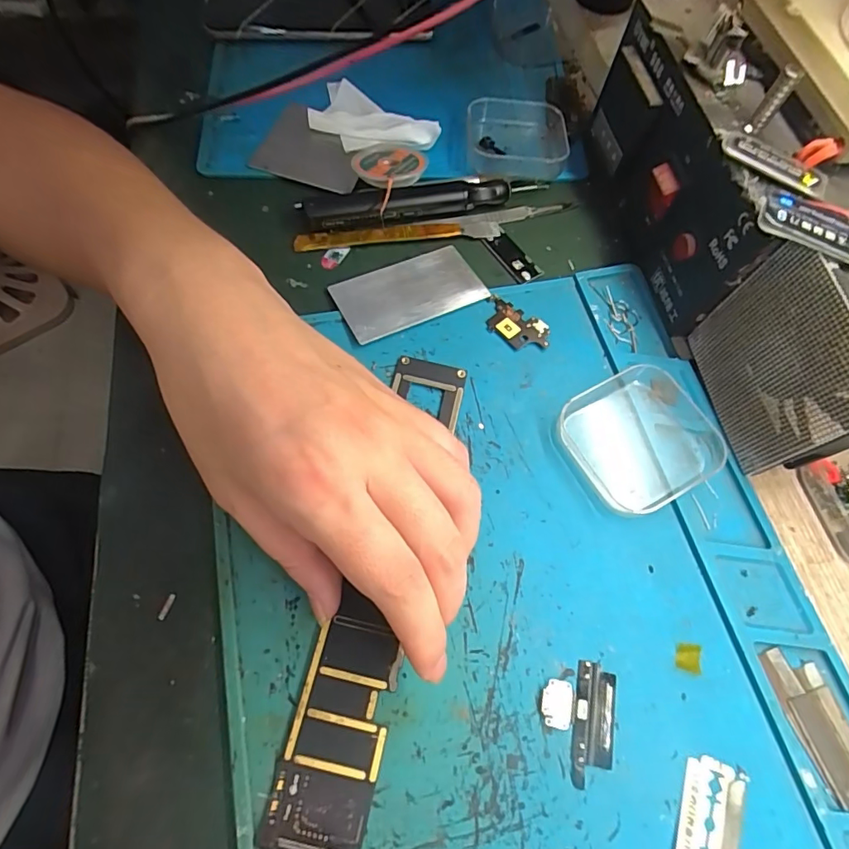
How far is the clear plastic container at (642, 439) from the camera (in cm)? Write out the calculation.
Endpoints: (599, 382), (682, 495)
Actual span ~ 6.7 cm
Span in pixels = sqrt((682 - 599)**2 + (495 - 382)**2) = 140 px
Focal length ~ 500 px
Distance from the camera = focal length * actual span / span in pixels = 500 * 6.7 / 140 = 23.9 cm
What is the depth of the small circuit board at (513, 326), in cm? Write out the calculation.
Endpoints: (492, 315), (548, 345)
Actual span ~ 3.4 cm
Span in pixels = sqrt((548 - 492)**2 + (345 - 315)**2) = 64 px
Distance from the camera = focal length * actual span / span in pixels = 500 * 3.4 / 64 = 26.6 cm
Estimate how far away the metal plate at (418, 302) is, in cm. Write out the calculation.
Endpoints: (342, 318), (473, 270)
Actual span ~ 7.6 cm
Span in pixels = sqrt((473 - 342)**2 + (318 - 270)**2) = 140 px
Distance from the camera = focal length * actual span / span in pixels = 500 * 7.6 / 140 = 27.1 cm
